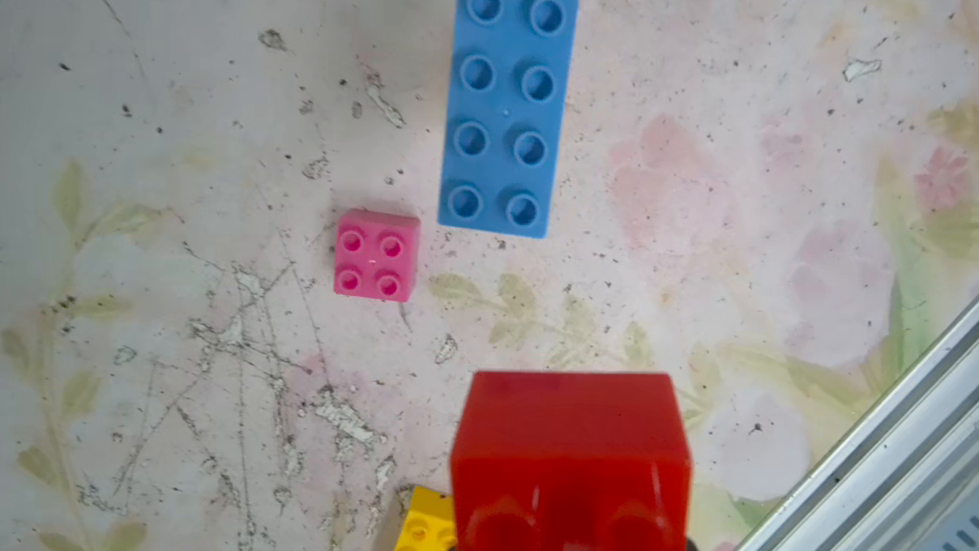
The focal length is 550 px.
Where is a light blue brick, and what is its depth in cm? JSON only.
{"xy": [511, 14], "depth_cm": 14.3}
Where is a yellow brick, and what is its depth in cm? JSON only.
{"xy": [425, 540], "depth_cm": 26.9}
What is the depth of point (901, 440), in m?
0.312
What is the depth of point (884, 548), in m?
0.327
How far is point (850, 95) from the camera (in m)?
0.256
